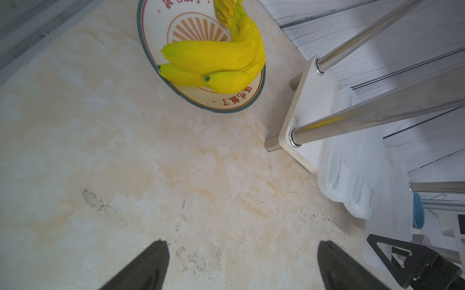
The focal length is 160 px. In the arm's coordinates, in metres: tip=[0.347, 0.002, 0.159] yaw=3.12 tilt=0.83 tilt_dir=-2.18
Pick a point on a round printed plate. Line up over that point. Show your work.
Round printed plate: pixel (172, 21)
Going straight down, the gripper lands at: (182, 213)
Error right in the image ≈ -0.033 m
Error up in the image ≈ 0.251 m
Image right, in the arm's axes = (cos(yaw), sin(yaw)) = (cos(3.12), sin(3.12)) = (-1.000, 0.022)
Image up, in the arm's axes = (-sin(yaw), cos(yaw)) = (-0.022, -1.000)
Move = error right * image right + error up * image up = -0.033 * (-1.000, 0.022) + 0.251 * (-0.022, -1.000) = (0.027, -0.252) m
Target = tip + move = (0.347, 0.002) + (0.027, -0.252) = (0.374, -0.250) m
Length of the move = sqrt(0.027^2 + (-0.252)^2) = 0.253 m
Lined up before the move (within 0.02 m)? 0.253 >= 0.02, so no
